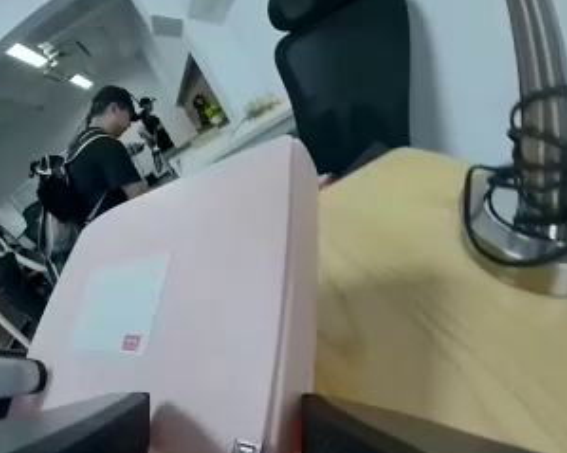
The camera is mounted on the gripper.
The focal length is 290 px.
Operator: What's the range from the camera to the point at x=469, y=349, in cm? Return JSON.
Robot: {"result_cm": 16.3}
Operator: Compare the depth of the point at x=393, y=294 and the point at x=277, y=48. Which is farther? Return JSON.
Robot: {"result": "point at x=277, y=48"}
Operator: How far would I have to move to get from the point at x=6, y=59 to the point at x=234, y=308 in a straight line, in cm? Return JSON.
Robot: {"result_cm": 450.8}
Operator: Quick one: depth of the point at x=234, y=308, in cm? Return JSON.
Robot: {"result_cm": 9.9}
Operator: delta depth the point at x=0, y=173 vs the point at x=84, y=21, in cm? Return JSON.
Robot: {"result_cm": 91.6}
Operator: Looking at this photo, what's the depth of the point at x=6, y=59, in cm? Return JSON.
Robot: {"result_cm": 230.8}
